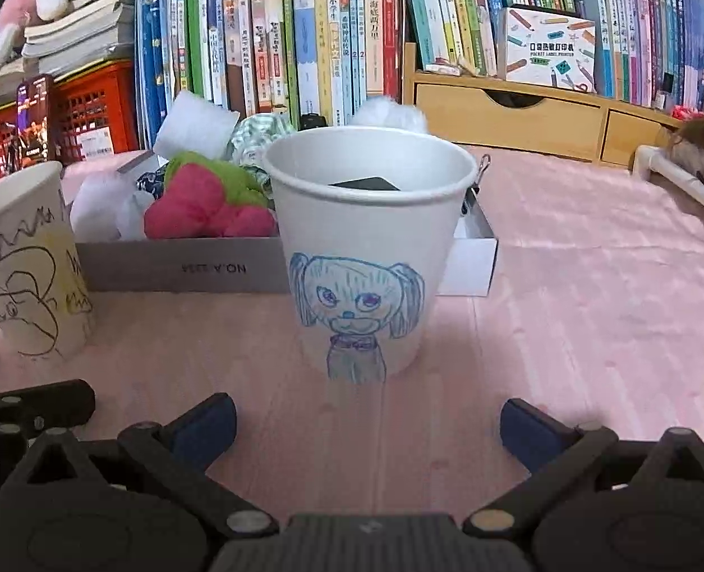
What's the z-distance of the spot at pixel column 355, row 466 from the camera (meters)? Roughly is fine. 0.14 meters
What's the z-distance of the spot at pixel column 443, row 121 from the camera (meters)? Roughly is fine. 0.46 meters
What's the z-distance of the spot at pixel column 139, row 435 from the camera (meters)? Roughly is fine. 0.08 meters
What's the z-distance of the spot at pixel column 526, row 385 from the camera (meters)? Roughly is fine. 0.16 meters
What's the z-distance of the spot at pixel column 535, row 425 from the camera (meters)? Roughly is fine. 0.10 meters
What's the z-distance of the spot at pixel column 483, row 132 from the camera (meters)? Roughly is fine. 0.45 meters
